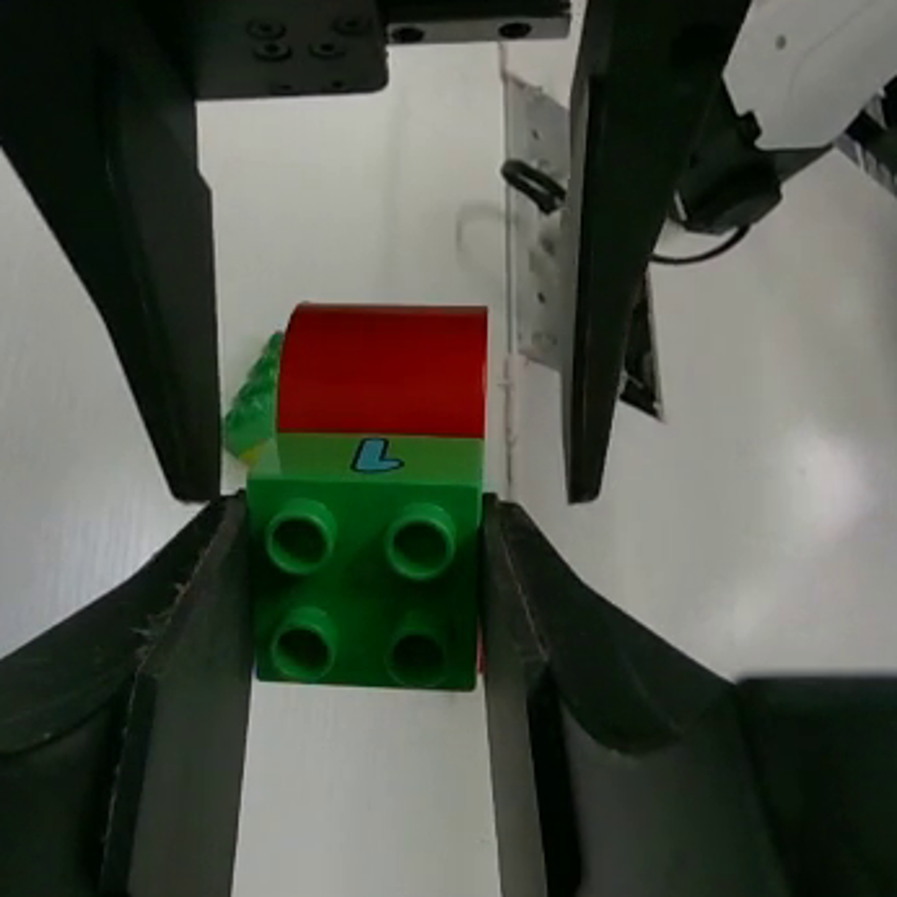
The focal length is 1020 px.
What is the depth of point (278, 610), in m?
0.139
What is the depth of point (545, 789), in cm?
7.2
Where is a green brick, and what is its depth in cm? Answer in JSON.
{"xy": [366, 558], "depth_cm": 13.6}
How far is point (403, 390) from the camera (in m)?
0.157
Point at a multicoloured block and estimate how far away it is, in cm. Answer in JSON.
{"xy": [366, 501], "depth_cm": 13.4}
